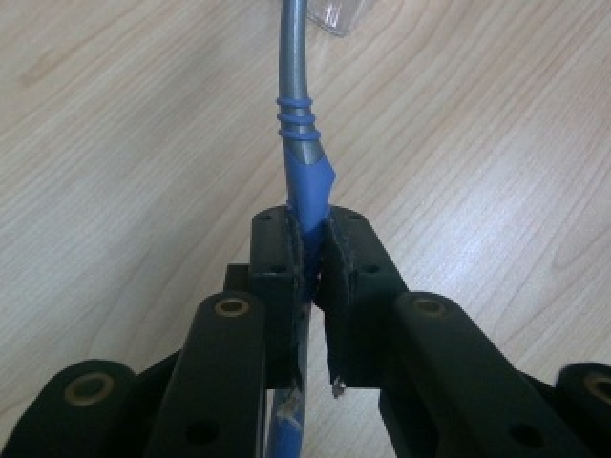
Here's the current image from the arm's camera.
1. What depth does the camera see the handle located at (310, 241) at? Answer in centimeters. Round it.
around 10 cm
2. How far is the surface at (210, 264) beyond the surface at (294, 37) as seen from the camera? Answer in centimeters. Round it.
around 8 cm
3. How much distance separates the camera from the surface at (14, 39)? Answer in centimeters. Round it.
around 17 cm
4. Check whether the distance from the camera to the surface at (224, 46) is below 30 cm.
yes
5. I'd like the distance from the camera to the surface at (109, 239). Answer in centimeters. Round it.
around 17 cm
